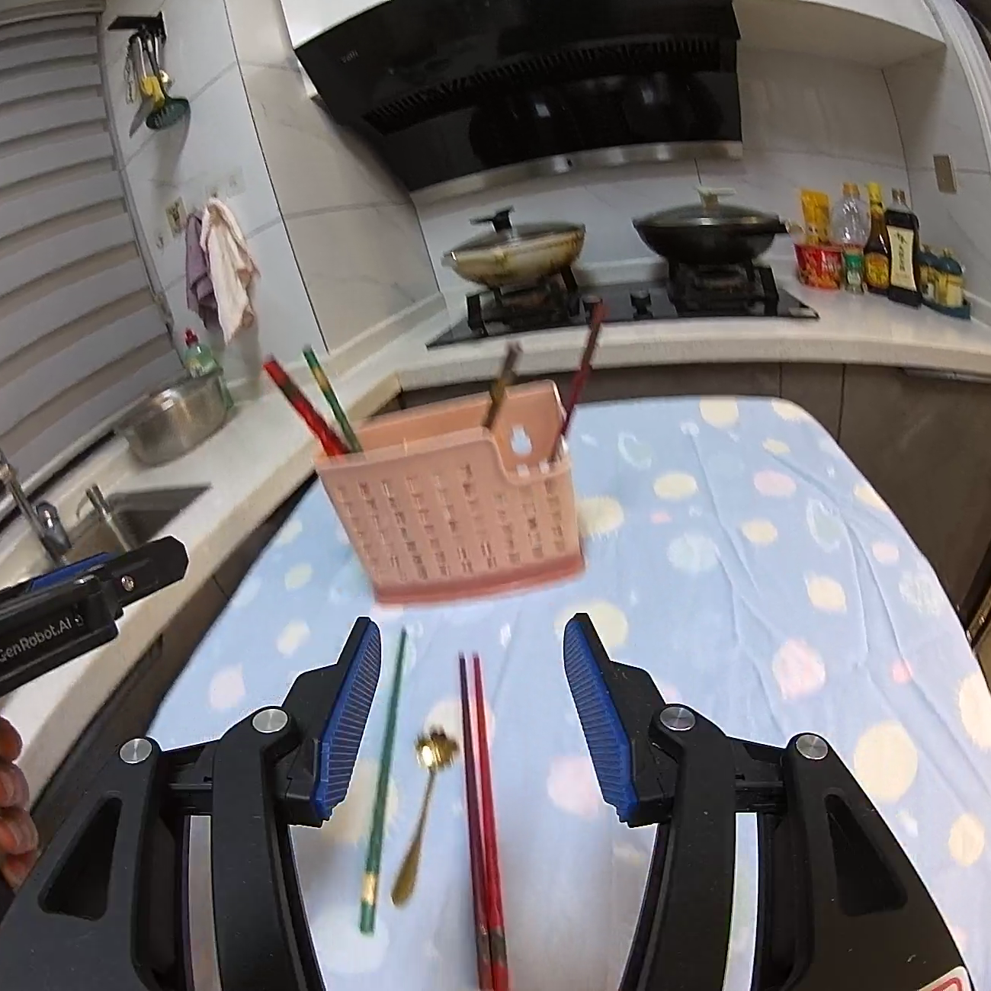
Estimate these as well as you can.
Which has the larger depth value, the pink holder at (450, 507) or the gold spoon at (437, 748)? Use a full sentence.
Between the pink holder at (450, 507) and the gold spoon at (437, 748), the object deeper in the scene is the pink holder.
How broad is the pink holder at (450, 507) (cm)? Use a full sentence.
The real width of the pink holder at (450, 507) is roughly 17.8 cm.
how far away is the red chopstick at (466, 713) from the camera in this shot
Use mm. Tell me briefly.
The depth of the red chopstick at (466, 713) is 298 mm.
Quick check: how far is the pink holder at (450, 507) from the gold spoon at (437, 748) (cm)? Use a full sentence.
The gold spoon at (437, 748) lies at a distance from the pink holder at (450, 507) of about 17.1 cm.
